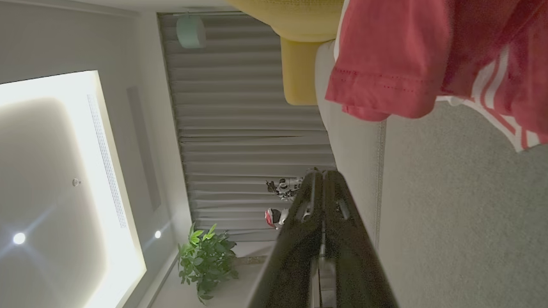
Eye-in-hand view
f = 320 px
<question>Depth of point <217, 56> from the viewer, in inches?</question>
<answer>151.6 in</answer>
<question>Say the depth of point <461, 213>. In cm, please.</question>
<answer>20.5 cm</answer>
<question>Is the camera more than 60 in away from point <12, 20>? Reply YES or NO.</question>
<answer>YES</answer>
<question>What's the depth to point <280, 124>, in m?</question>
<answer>4.035 m</answer>
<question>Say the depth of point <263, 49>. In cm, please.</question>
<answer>376.5 cm</answer>
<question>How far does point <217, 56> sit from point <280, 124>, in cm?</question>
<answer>109.3 cm</answer>
